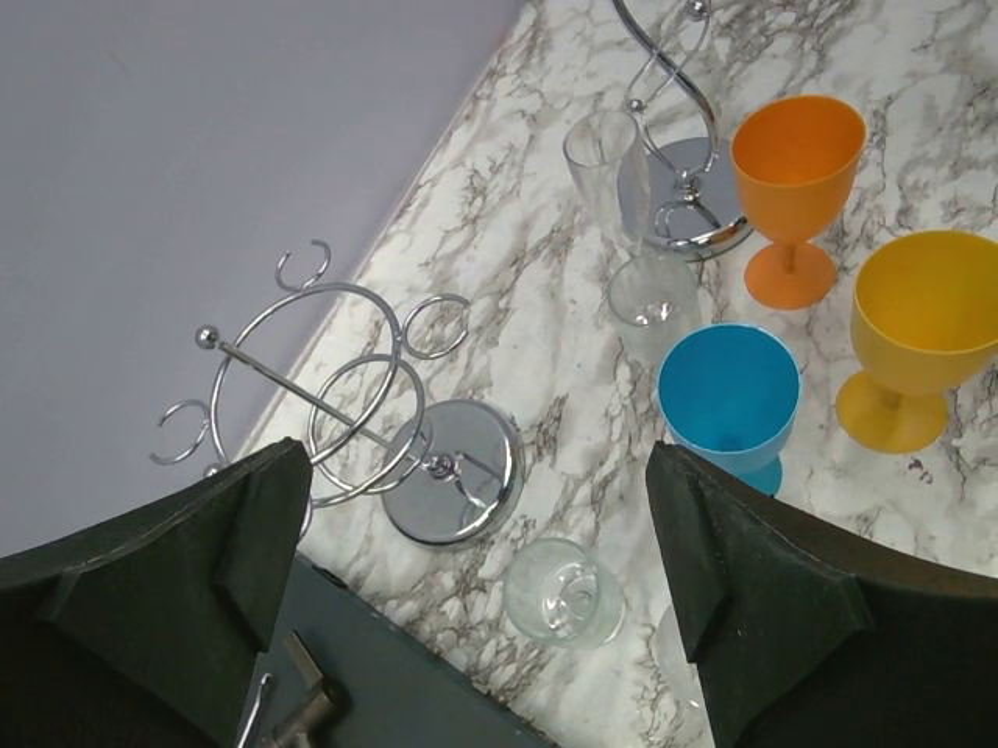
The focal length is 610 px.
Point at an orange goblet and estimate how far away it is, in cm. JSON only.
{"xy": [796, 148], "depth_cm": 45.9}
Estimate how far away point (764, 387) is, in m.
0.404
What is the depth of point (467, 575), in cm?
54.4
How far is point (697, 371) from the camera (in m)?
0.409
